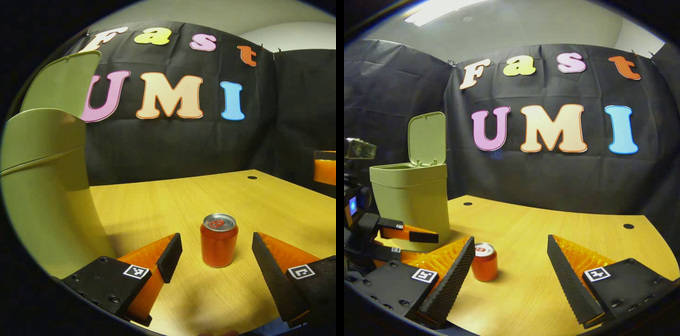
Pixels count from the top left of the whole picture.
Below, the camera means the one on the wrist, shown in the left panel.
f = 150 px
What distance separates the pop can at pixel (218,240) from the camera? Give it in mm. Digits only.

157

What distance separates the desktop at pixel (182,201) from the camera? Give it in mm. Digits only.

468

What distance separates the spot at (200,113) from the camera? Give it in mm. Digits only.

693

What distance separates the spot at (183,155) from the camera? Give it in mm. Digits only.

721

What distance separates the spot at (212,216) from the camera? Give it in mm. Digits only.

190

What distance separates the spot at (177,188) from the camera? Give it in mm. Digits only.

596

